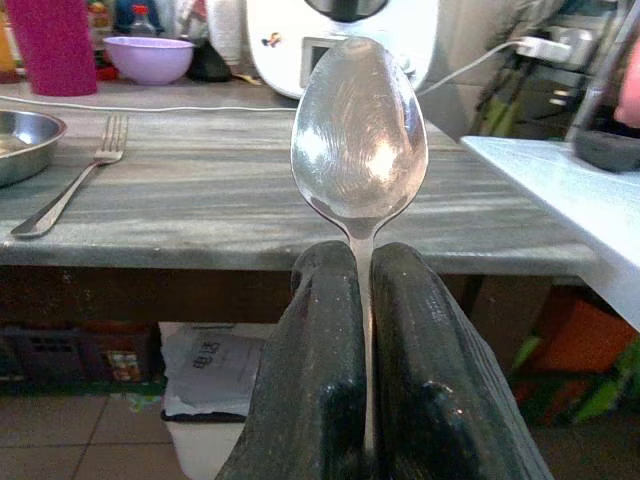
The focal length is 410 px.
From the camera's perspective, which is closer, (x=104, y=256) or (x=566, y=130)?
(x=104, y=256)

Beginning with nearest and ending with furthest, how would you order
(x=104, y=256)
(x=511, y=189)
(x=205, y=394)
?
(x=104, y=256)
(x=511, y=189)
(x=205, y=394)

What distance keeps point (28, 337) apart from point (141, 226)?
83.8 cm

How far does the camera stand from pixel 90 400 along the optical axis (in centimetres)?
95.8

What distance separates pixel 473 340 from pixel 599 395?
1.064 meters

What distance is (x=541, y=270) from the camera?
0.284m

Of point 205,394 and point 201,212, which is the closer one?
point 201,212

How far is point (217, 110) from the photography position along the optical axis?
0.563m

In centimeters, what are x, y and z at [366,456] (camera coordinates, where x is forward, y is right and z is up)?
(6.6, 0.8, -3.7)

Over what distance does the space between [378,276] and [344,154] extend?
5.1 centimetres

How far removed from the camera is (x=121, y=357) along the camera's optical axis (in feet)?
3.086

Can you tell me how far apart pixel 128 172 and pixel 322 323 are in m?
0.333

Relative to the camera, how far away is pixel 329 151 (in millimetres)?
123

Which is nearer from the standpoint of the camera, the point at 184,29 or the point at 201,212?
the point at 201,212

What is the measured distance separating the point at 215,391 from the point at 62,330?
42.2 cm

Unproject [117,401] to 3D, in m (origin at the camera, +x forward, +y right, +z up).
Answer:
(0.960, -0.480, -0.401)

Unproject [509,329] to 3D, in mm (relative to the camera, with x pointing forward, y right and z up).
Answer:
(340, 159, -81)

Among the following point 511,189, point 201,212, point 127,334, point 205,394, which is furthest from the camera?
point 127,334

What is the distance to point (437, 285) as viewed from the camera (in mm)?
75

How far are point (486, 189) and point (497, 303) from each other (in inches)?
4.56

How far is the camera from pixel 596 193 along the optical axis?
41.4 centimetres

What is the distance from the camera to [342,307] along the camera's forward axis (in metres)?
0.069

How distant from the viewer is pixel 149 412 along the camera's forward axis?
0.940 m
